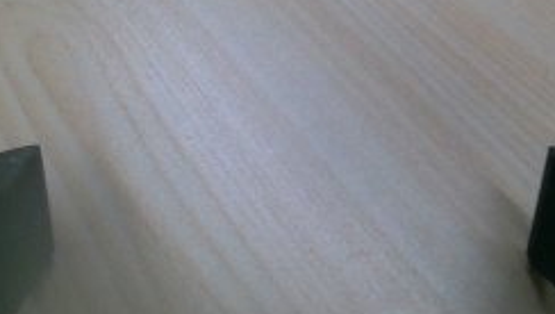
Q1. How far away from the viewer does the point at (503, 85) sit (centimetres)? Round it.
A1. About 12 centimetres.

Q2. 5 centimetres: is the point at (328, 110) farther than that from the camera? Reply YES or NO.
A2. YES.

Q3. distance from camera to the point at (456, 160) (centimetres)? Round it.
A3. About 11 centimetres.

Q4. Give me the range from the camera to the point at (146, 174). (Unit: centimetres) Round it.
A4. About 10 centimetres.

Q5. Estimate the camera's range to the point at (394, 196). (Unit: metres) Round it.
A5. About 0.10 metres.

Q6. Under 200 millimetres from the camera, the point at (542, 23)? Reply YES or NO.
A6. YES.

